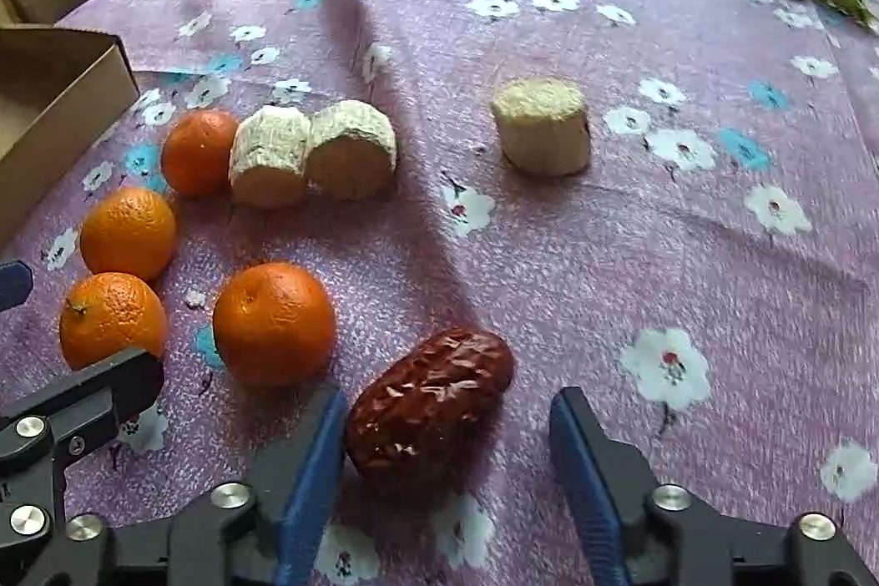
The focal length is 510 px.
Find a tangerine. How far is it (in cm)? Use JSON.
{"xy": [275, 326], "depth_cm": 12.0}
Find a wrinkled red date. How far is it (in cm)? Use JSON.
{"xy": [413, 427], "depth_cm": 10.4}
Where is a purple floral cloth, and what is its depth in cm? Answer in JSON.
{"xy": [826, 273], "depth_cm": 14.3}
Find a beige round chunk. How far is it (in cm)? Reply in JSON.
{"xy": [538, 115], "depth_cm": 16.0}
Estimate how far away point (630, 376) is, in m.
0.131
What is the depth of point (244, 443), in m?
0.127
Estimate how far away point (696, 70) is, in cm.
21.0
